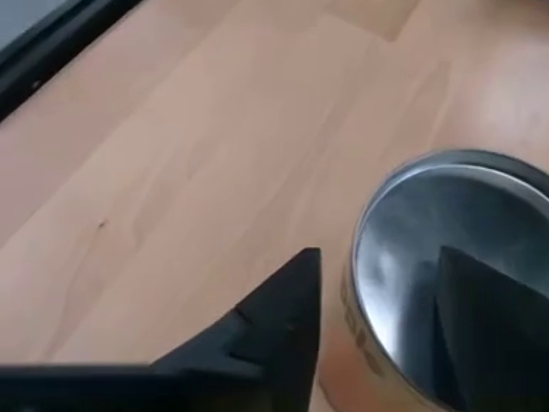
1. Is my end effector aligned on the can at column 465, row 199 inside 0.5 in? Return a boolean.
false
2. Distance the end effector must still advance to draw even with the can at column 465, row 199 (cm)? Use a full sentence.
The axial distance from the jaws to the can at column 465, row 199 is 3.1 cm.
